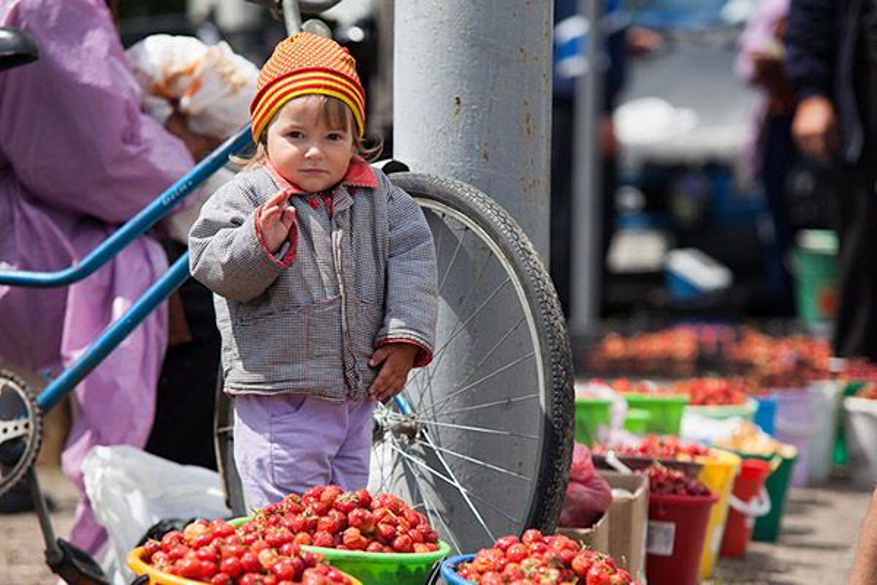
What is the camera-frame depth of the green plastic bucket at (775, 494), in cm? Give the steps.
Opposite edges: (783, 456), (762, 542)
True size across the line of sight ~ 34.6 cm
Size in pixels = sqrt((783 - 762)**2 + (542 - 456)**2) = 89 px
Focal length ~ 2270 px
Depth = focal length * true size / size in pixels = 2270 * 34.6 / 89 = 882.5 cm
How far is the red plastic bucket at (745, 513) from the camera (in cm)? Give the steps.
Opposite edges: (757, 458), (740, 557)
True size across the line of sight ~ 36.3 cm
Size in pixels = sqrt((757 - 740)**2 + (557 - 458)**2) = 100 px
Depth = focal length * true size / size in pixels = 2270 * 36.3 / 100 = 824.0 cm
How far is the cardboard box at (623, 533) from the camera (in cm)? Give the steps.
Opposite edges: (634, 473), (634, 579)
True size across the line of sight ~ 28.8 cm
Size in pixels = 579 - 473 = 106 px
Depth = focal length * true size / size in pixels = 2270 * 28.8 / 106 = 616.8 cm
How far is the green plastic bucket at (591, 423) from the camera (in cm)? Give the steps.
Opposite edges: (590, 398), (590, 447)
True size across the line of sight ~ 18.0 cm
Size in pixels = 447 - 398 = 49 px
Depth = focal length * true size / size in pixels = 2270 * 18.0 / 49 = 833.9 cm
